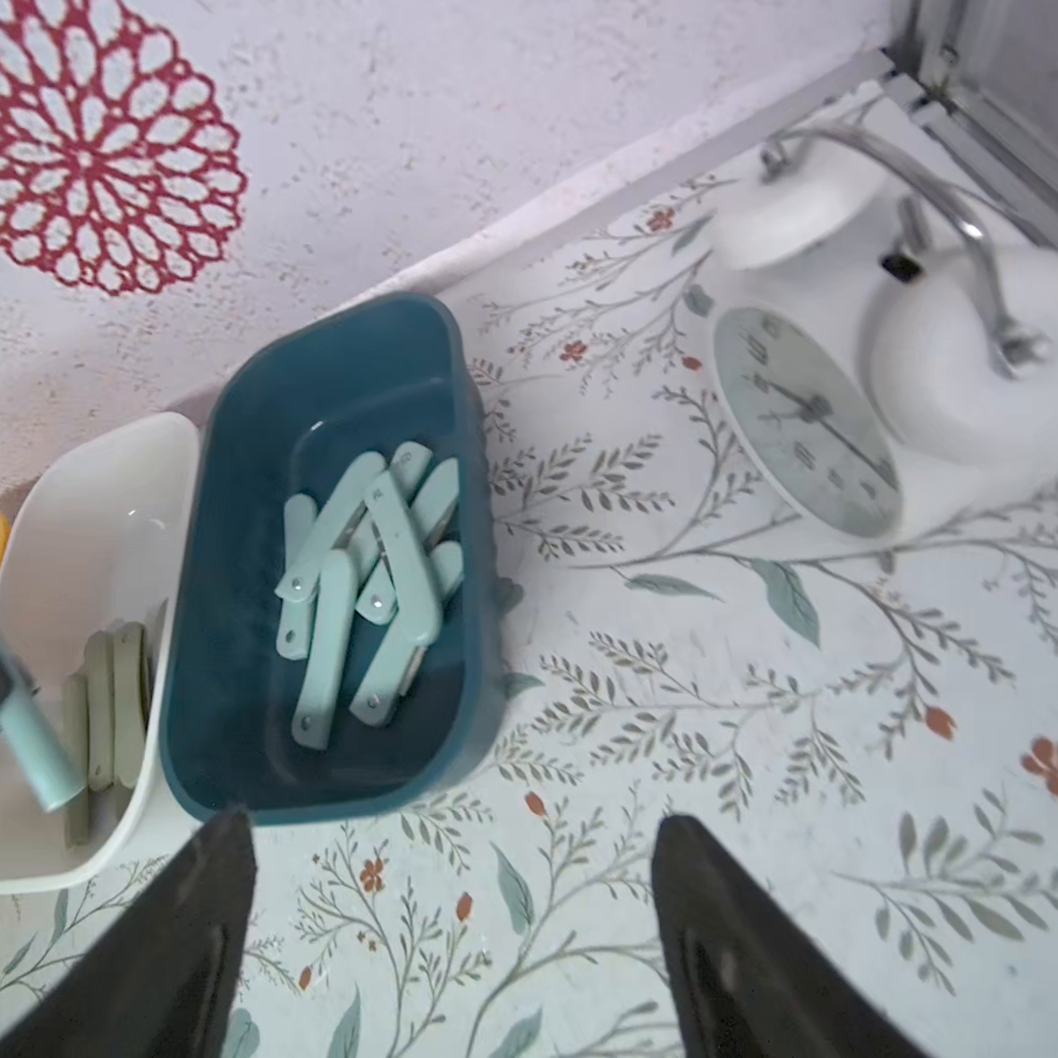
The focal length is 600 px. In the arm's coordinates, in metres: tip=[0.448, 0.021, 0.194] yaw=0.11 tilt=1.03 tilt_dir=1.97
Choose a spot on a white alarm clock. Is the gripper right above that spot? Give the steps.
White alarm clock: at (916, 362)
Going straight down, the gripper lands at: (648, 860)
Gap right in the image ≈ 0.101 m
Gap up in the image ≈ 0.101 m
Image right, in the arm's axes = (cos(yaw), sin(yaw)) = (cos(0.11), sin(0.11)) = (0.994, 0.110)
Image up, in the arm's axes = (-sin(yaw), cos(yaw)) = (-0.110, 0.994)
Move = gap right * image right + gap up * image up = 0.101 * (0.994, 0.110) + 0.101 * (-0.110, 0.994) = (0.089, 0.112) m
Target = tip + move = (0.448, 0.021) + (0.089, 0.112) = (0.537, 0.133) m
Distance to move = sqrt(0.089^2 + 0.112^2) = 0.143 m
Lined up (within 0.02 m)? 0.143 >= 0.02, so no
